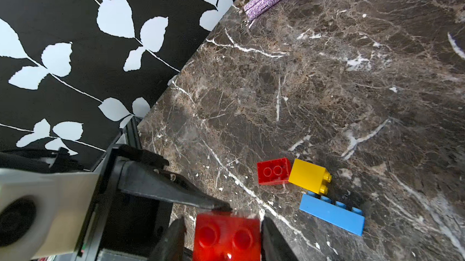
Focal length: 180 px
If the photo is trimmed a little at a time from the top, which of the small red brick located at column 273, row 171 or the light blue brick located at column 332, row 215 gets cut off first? the small red brick
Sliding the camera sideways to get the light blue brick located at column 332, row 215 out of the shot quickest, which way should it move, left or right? left
